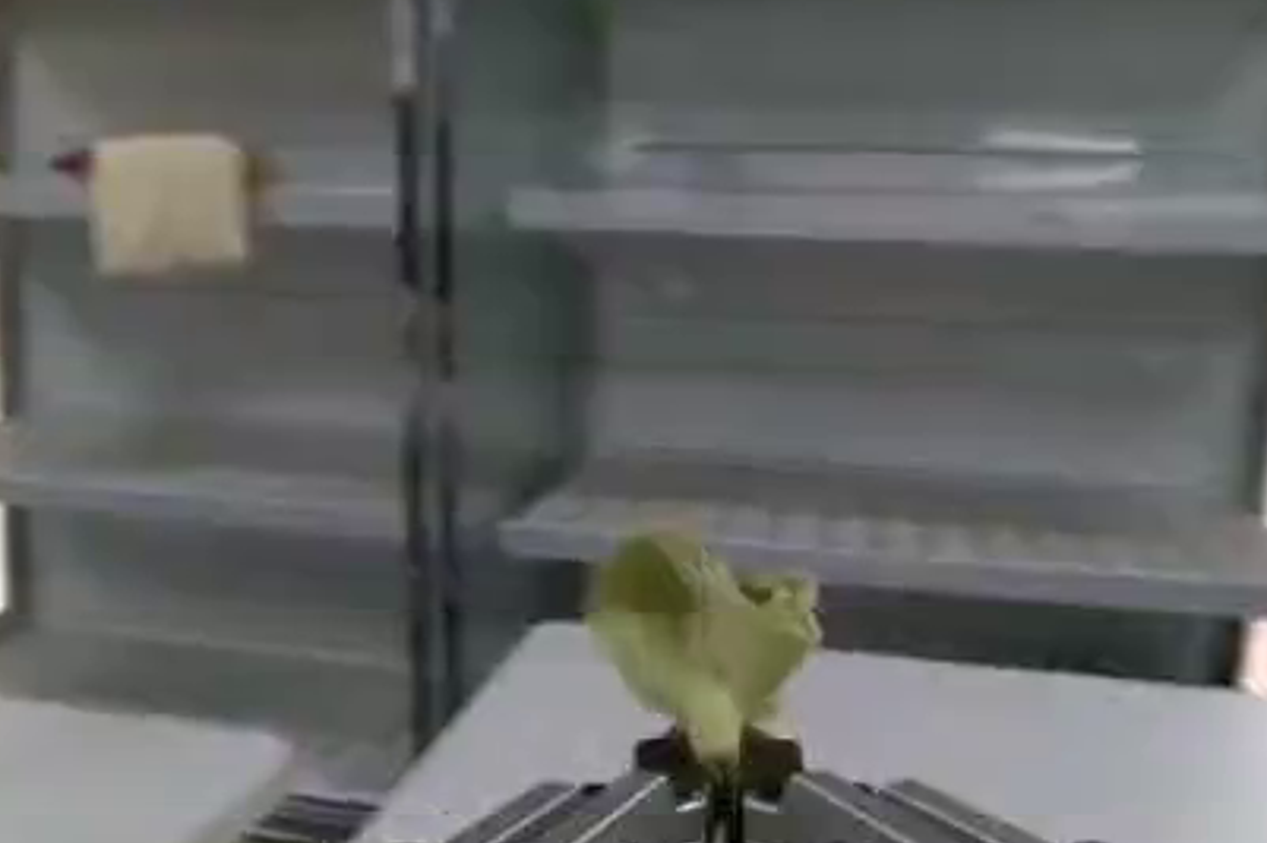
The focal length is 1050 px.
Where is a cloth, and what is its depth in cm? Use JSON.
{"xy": [169, 181], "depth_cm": 118.0}
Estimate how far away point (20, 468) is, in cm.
136.2
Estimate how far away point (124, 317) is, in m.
1.617
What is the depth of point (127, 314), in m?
1.614
